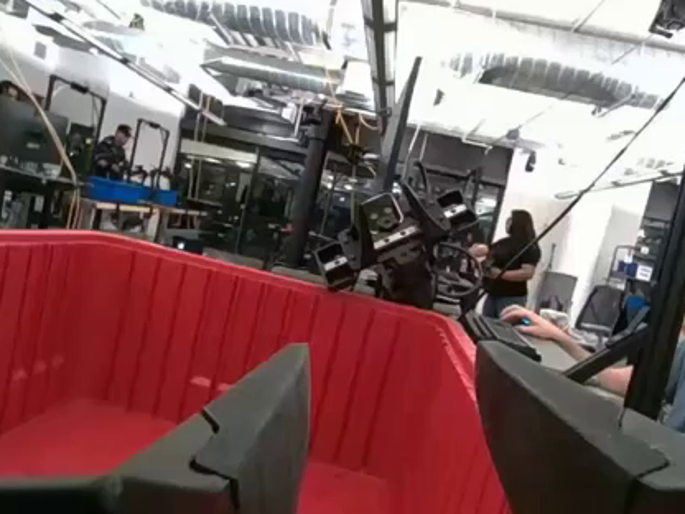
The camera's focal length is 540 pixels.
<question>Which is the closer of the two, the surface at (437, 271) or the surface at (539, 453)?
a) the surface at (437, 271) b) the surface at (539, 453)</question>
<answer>b</answer>
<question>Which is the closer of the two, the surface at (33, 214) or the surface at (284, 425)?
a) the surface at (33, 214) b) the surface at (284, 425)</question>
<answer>b</answer>
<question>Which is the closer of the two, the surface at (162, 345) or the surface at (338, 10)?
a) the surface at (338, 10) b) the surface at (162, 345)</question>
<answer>b</answer>
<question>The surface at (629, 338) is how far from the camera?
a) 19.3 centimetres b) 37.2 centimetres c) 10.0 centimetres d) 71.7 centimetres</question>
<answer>d</answer>
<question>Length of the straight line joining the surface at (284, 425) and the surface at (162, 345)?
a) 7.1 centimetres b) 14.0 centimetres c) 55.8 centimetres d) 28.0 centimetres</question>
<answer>c</answer>
